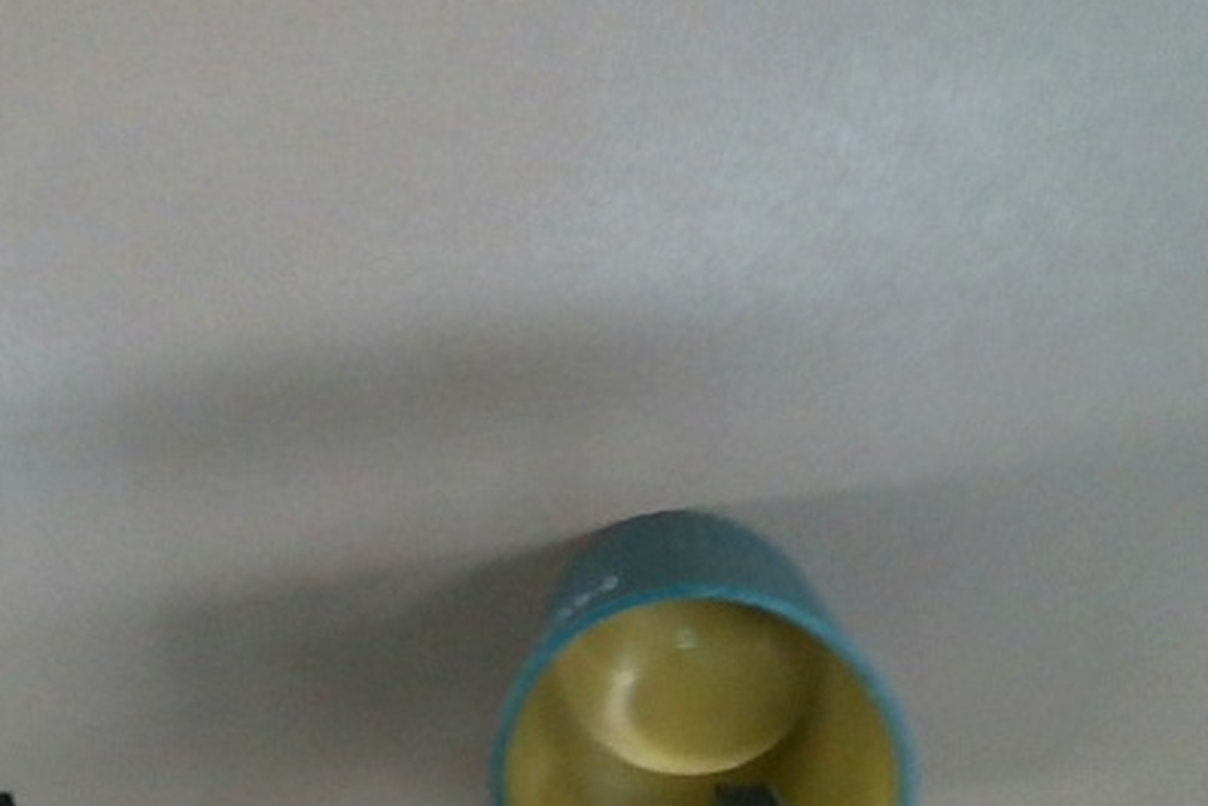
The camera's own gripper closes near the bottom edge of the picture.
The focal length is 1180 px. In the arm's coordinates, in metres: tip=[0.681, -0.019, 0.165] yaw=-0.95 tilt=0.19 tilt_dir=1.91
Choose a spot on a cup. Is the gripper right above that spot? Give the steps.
Cup: at (689, 673)
Where the gripper would land: (517, 548)
Offset right in the picture ≈ 0.047 m
Offset up in the picture ≈ -0.035 m
Picture right, in the arm's axes = (cos(yaw), sin(yaw)) = (cos(-0.95), sin(-0.95)) = (0.582, -0.813)
Picture up, in the arm's axes = (-sin(yaw), cos(yaw)) = (0.813, 0.582)
Move = offset right * picture right + offset up * picture up = 0.047 * (0.582, -0.813) + (-0.035) * (0.813, 0.582) = (-0.001, -0.059) m
New position = tip + move = (0.681, -0.019) + (-0.001, -0.059) = (0.680, -0.078) m
Distance to move = sqrt((-0.001)^2 + (-0.059)^2) = 0.059 m
Lined up (within 0.02 m)? 0.059 >= 0.02, so no
